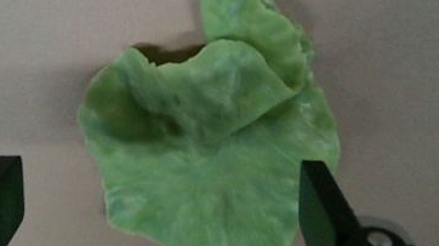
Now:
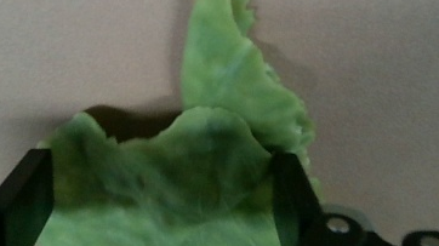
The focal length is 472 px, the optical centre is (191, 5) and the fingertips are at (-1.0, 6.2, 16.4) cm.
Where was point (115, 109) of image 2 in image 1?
[150, 44]
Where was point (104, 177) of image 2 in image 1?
[147, 100]
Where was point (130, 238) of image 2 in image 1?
[172, 149]
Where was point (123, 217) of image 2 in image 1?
[164, 131]
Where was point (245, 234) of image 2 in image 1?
[267, 139]
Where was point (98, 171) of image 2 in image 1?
[142, 92]
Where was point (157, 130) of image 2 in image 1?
[186, 57]
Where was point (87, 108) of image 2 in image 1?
[128, 46]
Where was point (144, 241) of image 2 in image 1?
[184, 151]
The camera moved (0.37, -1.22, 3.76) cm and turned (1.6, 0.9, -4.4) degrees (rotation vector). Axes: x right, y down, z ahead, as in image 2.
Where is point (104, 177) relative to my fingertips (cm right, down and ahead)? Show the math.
Match in image 1: (147, 100)
Lens distortion: small
Without the rotation = (147, 100) rotated by (-1.6, -0.9, 4.4) degrees = (132, 110)
Parallax in y = 110 - 177 = -67 px
Pixels from centre = 110 - 5 = 105 px
Depth = (focal length × move down - pixels from centre × move ahead) / parallax = (472 × (-1.22) - 105 × 3.76) / (-67) = (-575.84 - 394.8) / (-67) = -970.64 / (-67) = 14.5 cm
Right of the camera = (x - centre x) × depth / focal length = (104 - 191) × 14.5 / 472 = -2.7 cm
Down from the camera = (y - centre y) × depth / focal length = (177 - 5) × 14.5 / 472 = 5.3 cm
From the fingertips = (right, down, depth) - fingertips = (-2.7, 5.3, 14.5) - (-1.0, 6.2, 16.4) = (-1.7, -0.9, -1.9) cm
If I closed now, would that point be between the fingertips? maybe
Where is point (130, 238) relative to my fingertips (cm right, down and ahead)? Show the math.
Match in image 1: (172, 149)
Lens distortion: small
Without the rotation = (172, 149) rotated by (-1.6, -0.9, 4.4) degrees = (153, 161)
Parallax in y = 161 - 238 = -77 px
Pixels from centre = 161 - 5 = 156 px
Depth = (focal length × move down - pixels from centre × move ahead) / parallax = (472 × (-1.22) - 156 × 3.76) / (-77) = (-575.84 - 586.56) / (-77) = -1162.4 / (-77) = 15.1 cm
Right of the camera = (x - centre x) × depth / focal length = (130 - 191) × 15.1 / 472 = -2.0 cm
Down from the camera = (y - centre y) × depth / focal length = (238 - 5) × 15.1 / 472 = 7.5 cm
From the fingertips = (right, down, depth) - fingertips = (-2.0, 7.5, 15.1) - (-1.0, 6.2, 16.4) = (-1.0, 1.3, -1.3) cm
If I closed now, would that point be between the fingertips? maybe
